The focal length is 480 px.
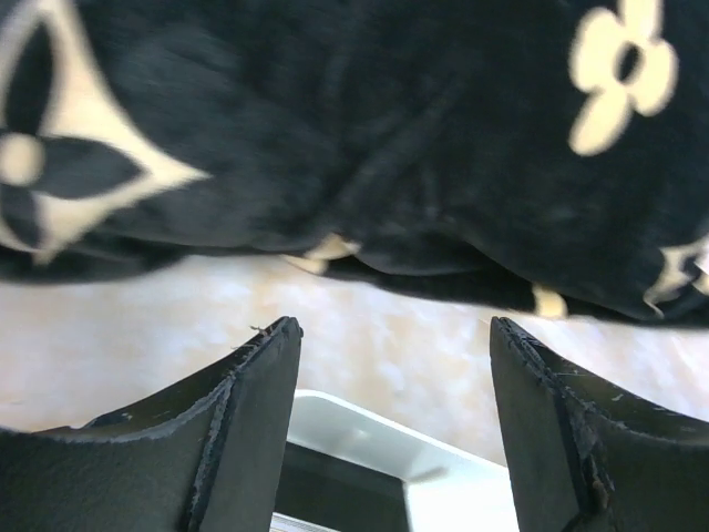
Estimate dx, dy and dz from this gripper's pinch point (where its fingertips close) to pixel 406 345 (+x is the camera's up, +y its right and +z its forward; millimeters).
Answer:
(-42, 28, 218)

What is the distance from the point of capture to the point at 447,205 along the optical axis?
0.318 meters

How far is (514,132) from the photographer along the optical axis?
0.947 ft

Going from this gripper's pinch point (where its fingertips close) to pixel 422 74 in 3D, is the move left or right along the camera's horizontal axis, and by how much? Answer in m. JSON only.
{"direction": "right", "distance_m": 0.024}

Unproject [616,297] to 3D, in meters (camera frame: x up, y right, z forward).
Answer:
(-0.030, 0.247, 0.432)

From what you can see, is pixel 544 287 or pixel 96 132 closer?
pixel 96 132

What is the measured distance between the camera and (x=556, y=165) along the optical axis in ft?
1.041

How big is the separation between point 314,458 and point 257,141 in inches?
6.88

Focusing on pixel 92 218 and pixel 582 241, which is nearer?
pixel 92 218

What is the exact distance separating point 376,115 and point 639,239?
27.2cm

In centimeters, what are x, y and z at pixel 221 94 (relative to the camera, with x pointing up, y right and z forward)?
(8.1, -6.2, 23.0)

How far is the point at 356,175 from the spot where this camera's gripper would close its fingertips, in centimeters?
13.8

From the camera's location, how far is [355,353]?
0.348 metres

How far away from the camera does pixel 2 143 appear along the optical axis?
0.751 ft

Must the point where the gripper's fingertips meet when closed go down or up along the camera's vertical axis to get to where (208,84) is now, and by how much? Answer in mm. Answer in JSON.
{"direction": "up", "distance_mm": 103}

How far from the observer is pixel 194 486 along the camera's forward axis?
0.073m

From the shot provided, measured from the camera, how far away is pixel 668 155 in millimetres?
345

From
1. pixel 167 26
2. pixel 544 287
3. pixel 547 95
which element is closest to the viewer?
pixel 167 26

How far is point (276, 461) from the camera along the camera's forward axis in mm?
121

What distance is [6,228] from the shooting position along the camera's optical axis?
0.259 m

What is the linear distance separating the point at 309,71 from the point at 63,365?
0.694 ft

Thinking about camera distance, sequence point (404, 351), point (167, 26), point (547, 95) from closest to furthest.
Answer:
point (167, 26) < point (547, 95) < point (404, 351)

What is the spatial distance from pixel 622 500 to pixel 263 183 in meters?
0.228

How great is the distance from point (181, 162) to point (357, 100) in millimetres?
93

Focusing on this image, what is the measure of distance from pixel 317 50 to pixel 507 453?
19.6cm

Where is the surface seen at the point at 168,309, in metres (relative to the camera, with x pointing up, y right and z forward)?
(-0.028, -0.119, 0.319)

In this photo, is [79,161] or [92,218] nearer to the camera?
[79,161]
